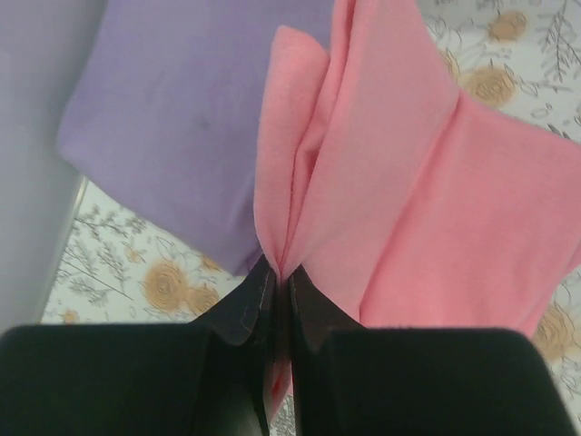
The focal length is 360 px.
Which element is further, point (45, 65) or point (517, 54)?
point (45, 65)

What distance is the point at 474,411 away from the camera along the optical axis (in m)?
0.03

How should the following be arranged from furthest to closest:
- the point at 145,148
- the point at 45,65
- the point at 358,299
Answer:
the point at 45,65
the point at 145,148
the point at 358,299

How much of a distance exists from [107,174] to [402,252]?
244 mm

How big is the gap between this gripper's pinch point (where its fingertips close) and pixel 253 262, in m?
0.12

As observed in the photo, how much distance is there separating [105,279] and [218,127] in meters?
0.19

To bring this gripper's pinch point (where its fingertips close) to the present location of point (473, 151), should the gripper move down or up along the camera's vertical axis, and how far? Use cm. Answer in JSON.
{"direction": "up", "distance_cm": 6.1}

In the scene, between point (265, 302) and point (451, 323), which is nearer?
point (265, 302)

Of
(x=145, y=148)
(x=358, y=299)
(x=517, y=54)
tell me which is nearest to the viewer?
(x=358, y=299)

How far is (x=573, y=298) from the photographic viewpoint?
218mm

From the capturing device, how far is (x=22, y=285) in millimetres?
376

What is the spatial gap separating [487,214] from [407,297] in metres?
0.07

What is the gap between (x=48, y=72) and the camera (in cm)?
31.0

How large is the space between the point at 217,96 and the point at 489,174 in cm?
19.1

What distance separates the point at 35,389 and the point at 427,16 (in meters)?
0.28

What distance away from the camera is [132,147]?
0.945ft

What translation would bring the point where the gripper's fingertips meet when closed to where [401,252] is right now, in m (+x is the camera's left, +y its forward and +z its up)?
(-0.074, 0.068, -0.001)

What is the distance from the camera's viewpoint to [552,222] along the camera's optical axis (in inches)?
8.22

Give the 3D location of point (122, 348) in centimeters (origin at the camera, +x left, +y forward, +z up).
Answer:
(1.5, 3.3, -1.2)

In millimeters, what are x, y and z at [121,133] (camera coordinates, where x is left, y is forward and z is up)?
(134, 293, 72)

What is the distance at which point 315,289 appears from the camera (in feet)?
0.34

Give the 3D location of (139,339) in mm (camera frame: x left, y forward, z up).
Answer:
(14, 33, -11)

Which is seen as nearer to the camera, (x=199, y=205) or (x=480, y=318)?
(x=480, y=318)

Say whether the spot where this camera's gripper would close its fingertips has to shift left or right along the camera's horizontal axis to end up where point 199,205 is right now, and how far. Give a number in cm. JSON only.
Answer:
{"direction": "left", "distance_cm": 6.1}

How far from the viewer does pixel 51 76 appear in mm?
313

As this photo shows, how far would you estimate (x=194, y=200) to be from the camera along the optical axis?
0.876 feet

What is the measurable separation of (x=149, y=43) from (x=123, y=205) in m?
0.14
